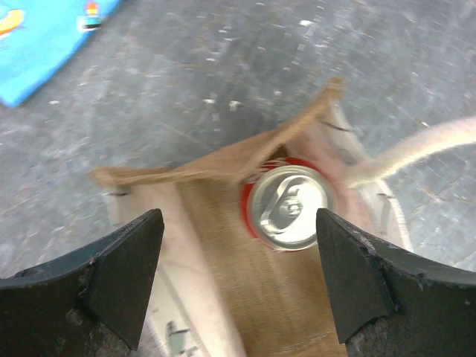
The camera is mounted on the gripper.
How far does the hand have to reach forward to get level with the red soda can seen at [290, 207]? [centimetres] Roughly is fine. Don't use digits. two centimetres
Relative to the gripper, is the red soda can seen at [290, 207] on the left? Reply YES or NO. NO
